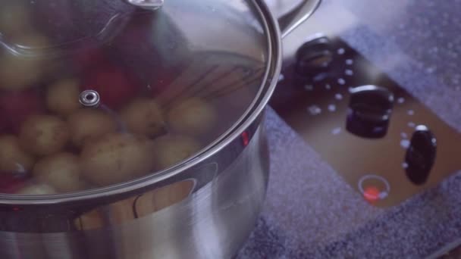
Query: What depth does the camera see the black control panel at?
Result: around 70.5 centimetres
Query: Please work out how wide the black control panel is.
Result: around 8.8 centimetres
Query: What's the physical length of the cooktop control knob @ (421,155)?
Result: around 4.7 centimetres
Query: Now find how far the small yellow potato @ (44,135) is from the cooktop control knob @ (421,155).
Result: around 31.1 centimetres
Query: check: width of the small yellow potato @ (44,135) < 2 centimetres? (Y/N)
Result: N
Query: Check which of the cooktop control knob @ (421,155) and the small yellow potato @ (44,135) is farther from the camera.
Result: the cooktop control knob
